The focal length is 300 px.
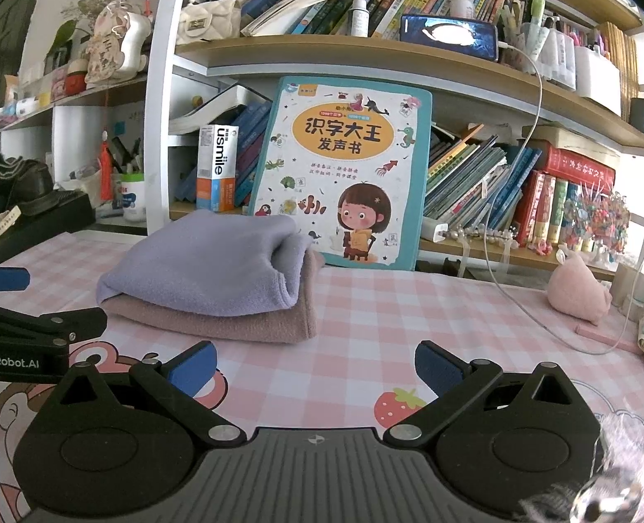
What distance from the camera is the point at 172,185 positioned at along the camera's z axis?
0.52 m

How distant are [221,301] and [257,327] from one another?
0.04 metres

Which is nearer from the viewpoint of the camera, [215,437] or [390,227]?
[215,437]

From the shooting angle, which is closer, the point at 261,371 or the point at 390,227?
the point at 261,371

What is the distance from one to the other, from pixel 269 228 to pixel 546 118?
1.805 ft

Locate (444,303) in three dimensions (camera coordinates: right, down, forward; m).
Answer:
(0.145, 0.048, 0.342)

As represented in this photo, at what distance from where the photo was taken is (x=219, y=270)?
25.3 centimetres

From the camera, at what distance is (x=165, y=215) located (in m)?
0.47

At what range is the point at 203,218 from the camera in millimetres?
368

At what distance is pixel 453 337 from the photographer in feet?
0.91

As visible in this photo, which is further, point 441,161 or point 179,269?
point 441,161

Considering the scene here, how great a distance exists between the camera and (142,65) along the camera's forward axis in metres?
0.42

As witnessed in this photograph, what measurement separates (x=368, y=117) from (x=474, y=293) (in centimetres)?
29.0

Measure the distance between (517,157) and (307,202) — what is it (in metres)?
0.39

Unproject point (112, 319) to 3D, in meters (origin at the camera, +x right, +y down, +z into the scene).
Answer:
(-0.202, 0.054, 0.244)

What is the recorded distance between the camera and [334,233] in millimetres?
423

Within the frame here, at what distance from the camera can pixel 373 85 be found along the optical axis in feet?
1.36

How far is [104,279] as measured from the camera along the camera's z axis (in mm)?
222

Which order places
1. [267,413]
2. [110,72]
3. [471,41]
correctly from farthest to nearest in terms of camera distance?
[110,72]
[471,41]
[267,413]

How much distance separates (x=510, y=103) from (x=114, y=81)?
0.76m

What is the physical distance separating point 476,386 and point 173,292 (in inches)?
8.54

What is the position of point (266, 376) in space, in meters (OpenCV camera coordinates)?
(-0.040, 0.083, 0.209)

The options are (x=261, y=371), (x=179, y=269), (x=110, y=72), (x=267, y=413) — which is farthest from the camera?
(x=110, y=72)
